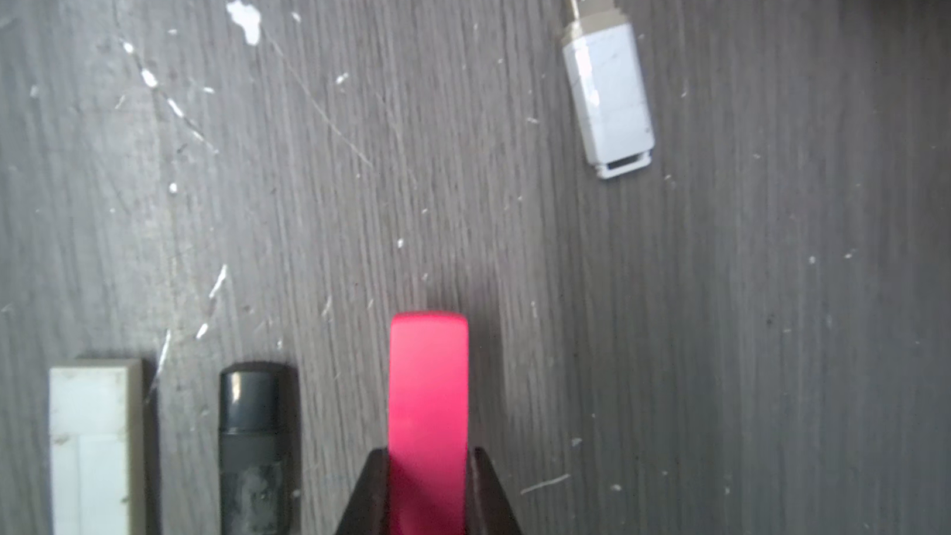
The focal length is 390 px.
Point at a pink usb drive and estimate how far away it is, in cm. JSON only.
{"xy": [428, 424], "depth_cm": 8.5}
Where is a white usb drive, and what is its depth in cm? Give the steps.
Pixel: (607, 82)
Edges: (567, 79), (640, 64)
Apparent span = √((640 - 567)² + (79 - 64)²) = 75 px
Actual span ≈ 2.0 cm
Depth = focal length × actual span / apparent span = 390 × 2.0 / 75 = 10.4 cm
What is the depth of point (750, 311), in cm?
13.0
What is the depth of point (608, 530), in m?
0.128
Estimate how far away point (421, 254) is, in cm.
11.3
